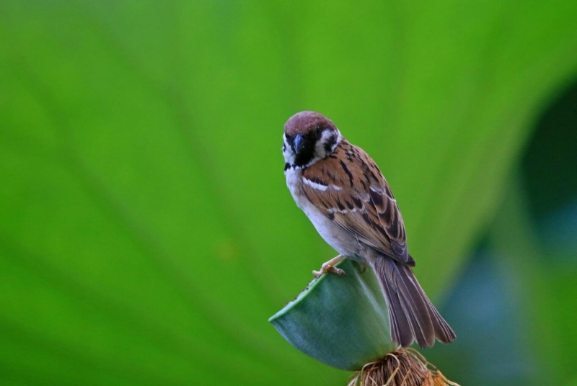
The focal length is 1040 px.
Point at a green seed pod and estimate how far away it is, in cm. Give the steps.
Location: (339, 319)
Endpoints: (268, 320), (388, 316)
Apparent span = sqrt((388 - 268)^2 + (320 - 316)^2) = 120 px
Actual span ≈ 5.4 cm
Distance from the camera = focal length * actual span / apparent span = 1040 * 5.4 / 120 = 46.8 cm
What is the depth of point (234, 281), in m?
0.502
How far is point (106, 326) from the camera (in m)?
0.509
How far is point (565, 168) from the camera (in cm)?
61.3
